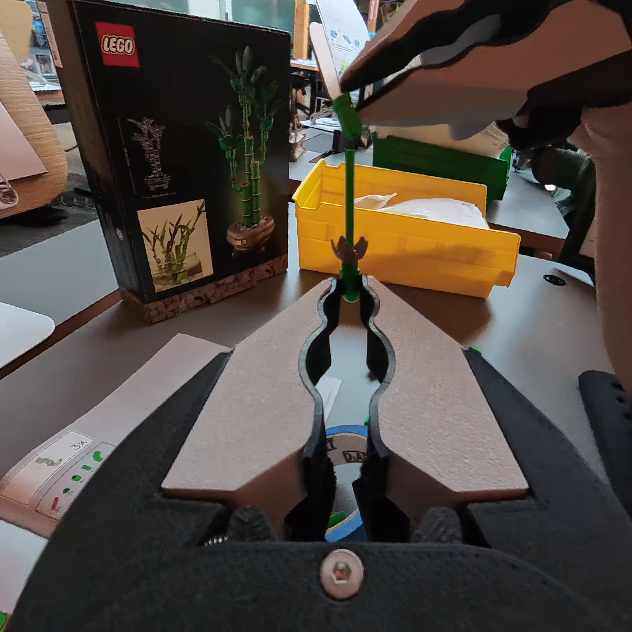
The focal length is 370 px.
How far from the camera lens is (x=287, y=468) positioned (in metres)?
0.070

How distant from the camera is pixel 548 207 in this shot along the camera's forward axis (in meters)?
0.812

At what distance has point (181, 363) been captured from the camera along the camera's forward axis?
36.2 centimetres

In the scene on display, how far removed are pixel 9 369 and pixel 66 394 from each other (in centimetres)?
6.5

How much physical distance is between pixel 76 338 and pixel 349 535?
32.6cm

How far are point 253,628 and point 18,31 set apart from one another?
213.5cm

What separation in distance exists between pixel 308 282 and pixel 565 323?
0.345 metres

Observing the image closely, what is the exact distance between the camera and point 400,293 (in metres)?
0.494

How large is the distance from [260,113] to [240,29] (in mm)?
68

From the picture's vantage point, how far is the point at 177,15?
0.973ft

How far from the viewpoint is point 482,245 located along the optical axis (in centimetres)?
44.1

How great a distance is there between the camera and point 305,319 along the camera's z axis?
4.28 inches

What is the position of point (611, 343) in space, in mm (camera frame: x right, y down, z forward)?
(243, 22, 281)

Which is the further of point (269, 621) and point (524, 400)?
point (524, 400)

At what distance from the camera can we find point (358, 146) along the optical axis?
3.595 ft

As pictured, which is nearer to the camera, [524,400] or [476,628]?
[476,628]

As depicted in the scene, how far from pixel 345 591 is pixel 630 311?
306mm

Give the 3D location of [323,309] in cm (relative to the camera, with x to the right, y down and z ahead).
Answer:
(0.3, -0.2, 11.4)

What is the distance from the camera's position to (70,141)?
2.773 meters

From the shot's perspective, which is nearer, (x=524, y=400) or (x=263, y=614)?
(x=263, y=614)

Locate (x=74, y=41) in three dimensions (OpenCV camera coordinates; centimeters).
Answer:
(-15.9, -18.5, 26.8)
